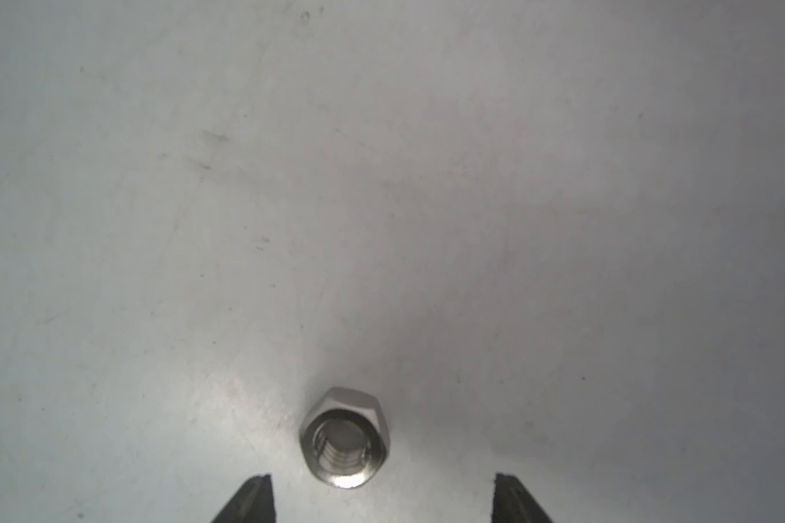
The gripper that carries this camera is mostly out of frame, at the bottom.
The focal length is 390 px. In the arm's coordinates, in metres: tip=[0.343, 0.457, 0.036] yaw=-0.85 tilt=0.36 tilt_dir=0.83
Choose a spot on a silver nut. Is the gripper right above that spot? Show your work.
Silver nut: pixel (343, 440)
Spot straight below the gripper: (392, 467)
Offset right in the image ≈ -0.013 m
Offset up in the image ≈ 0.008 m
Image right, in the arm's axes = (cos(yaw), sin(yaw)) = (cos(-0.85), sin(-0.85)) = (0.660, -0.751)
Image up, in the arm's axes = (-sin(yaw), cos(yaw)) = (0.751, 0.660)
Move = offset right × image right + offset up × image up = -0.013 × (0.660, -0.751) + 0.008 × (0.751, 0.660) = (-0.003, 0.015) m
Target = tip + move = (0.343, 0.457) + (-0.003, 0.015) = (0.340, 0.472) m
Distance to move = √((-0.003)² + 0.015²) = 0.015 m
Lined up (within 0.02 m)? 0.015 < 0.02, so yes
